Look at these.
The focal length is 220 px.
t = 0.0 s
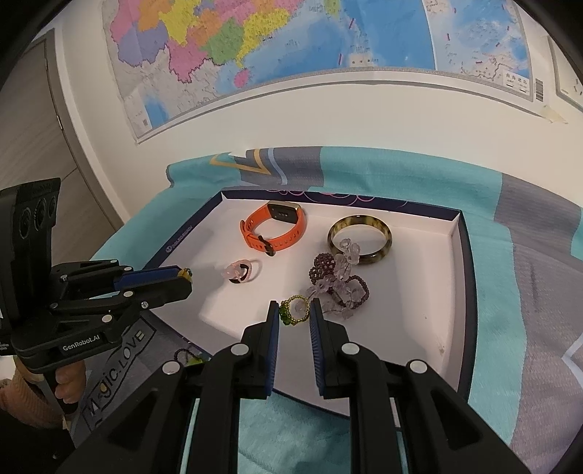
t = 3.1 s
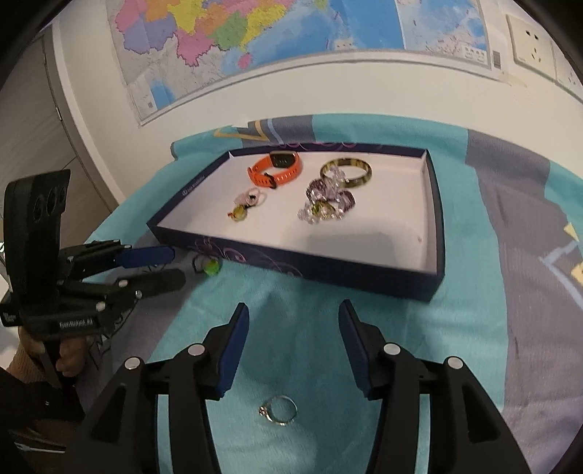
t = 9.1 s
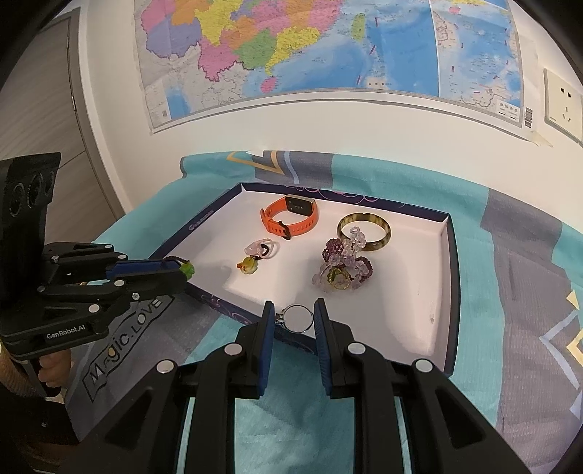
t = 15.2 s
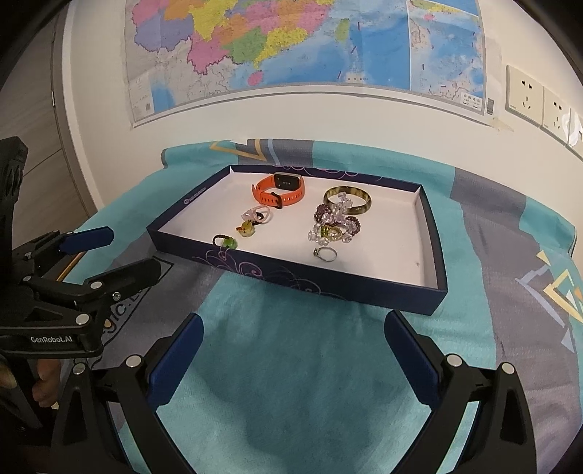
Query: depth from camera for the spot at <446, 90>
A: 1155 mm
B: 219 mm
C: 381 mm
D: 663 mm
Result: B
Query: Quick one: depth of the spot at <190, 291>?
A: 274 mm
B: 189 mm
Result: B
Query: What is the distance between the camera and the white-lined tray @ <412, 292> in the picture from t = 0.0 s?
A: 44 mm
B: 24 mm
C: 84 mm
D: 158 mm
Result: D
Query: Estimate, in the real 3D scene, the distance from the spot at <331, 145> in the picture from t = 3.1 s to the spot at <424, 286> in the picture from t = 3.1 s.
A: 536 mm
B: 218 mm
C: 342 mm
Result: B
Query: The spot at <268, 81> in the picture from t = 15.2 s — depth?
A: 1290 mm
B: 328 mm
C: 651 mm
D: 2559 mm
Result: B
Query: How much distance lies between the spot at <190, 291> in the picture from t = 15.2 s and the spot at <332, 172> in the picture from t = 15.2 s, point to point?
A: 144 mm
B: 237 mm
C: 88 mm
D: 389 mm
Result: B
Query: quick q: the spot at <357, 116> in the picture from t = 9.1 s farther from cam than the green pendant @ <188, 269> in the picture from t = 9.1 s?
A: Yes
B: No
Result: A
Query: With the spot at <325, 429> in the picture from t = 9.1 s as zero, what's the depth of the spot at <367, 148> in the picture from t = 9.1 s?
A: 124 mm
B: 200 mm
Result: B
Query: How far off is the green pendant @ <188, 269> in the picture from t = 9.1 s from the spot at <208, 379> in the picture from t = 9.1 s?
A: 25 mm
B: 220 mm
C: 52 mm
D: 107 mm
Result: D
